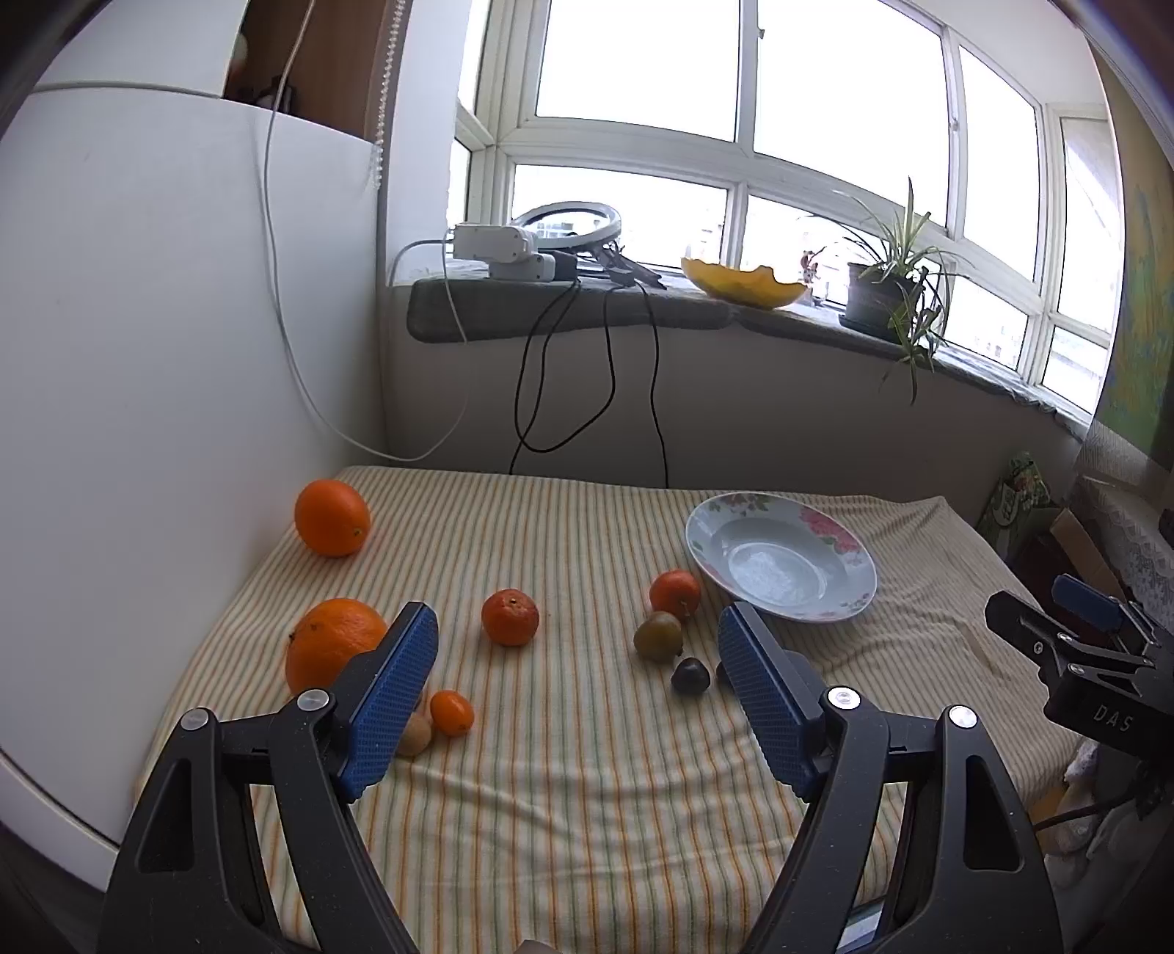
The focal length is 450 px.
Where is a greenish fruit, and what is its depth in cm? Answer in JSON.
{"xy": [659, 635], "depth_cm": 27.9}
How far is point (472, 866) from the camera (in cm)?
15.4
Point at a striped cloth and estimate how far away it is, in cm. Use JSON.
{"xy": [588, 793], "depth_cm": 19.7}
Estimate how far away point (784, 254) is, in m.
1.173
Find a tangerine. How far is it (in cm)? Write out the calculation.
Position in the image: (511, 617)
Edges: (480, 617), (539, 617)
Span in the image = 539 - 480 = 59 px
Physical span ~ 3.9 cm
Depth = focal length * physical span / span in the image = 450 * 3.9 / 59 = 29.7 cm
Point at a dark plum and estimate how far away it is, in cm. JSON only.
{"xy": [692, 676], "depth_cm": 25.5}
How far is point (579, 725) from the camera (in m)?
0.237
